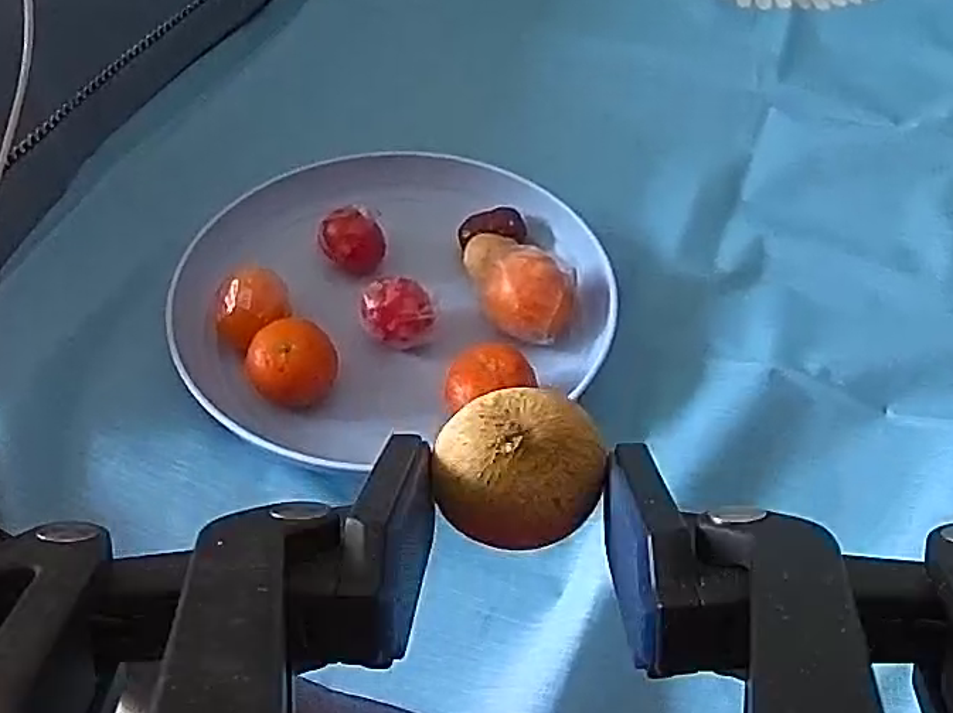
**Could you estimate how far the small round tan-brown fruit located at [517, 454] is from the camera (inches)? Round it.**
Roughly 5 inches.

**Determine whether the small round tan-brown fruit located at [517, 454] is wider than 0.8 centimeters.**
Yes.

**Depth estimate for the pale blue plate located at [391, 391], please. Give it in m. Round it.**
Roughly 0.44 meters.

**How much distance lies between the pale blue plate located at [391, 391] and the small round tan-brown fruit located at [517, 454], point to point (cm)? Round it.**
Roughly 32 centimeters.

